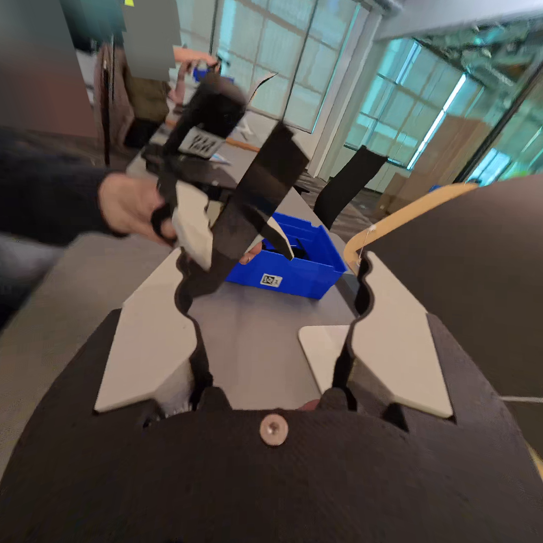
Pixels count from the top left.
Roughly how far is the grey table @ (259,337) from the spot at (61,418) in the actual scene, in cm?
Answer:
Somewhere around 35.7 cm.
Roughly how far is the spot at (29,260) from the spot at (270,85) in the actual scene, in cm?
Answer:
Somewhere around 528.0 cm.
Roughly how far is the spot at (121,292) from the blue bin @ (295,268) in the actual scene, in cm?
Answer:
Somewhere around 30.9 cm.
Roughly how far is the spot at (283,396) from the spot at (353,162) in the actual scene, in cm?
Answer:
Somewhere around 144.3 cm.
